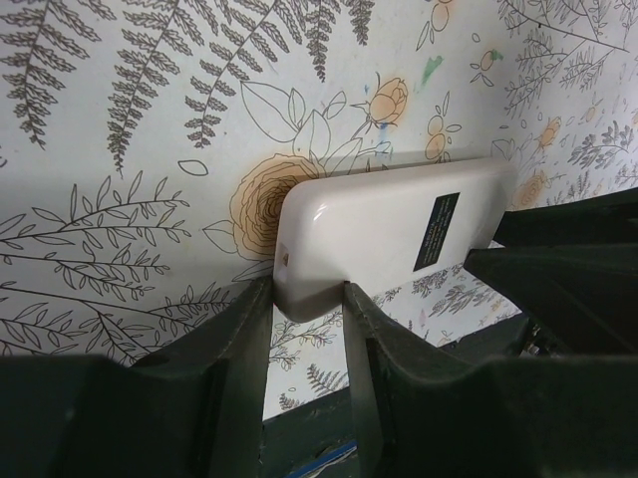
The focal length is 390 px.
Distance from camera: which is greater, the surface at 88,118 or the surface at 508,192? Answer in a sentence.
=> Out of the surface at 88,118 and the surface at 508,192, the one further from the camera is the surface at 508,192.
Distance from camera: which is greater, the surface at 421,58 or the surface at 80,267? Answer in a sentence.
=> Out of the surface at 421,58 and the surface at 80,267, the one further from the camera is the surface at 421,58.
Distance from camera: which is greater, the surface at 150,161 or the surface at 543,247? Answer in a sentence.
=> Out of the surface at 150,161 and the surface at 543,247, the one further from the camera is the surface at 543,247.
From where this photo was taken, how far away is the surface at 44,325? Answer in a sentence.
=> The range from the camera to the surface at 44,325 is 10.9 cm.
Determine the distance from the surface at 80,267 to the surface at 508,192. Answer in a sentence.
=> The distance from the surface at 80,267 to the surface at 508,192 is 18.6 cm.
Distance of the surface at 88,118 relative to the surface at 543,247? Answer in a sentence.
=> The Euclidean distance from the surface at 543,247 to the surface at 88,118 measures 18.2 cm.
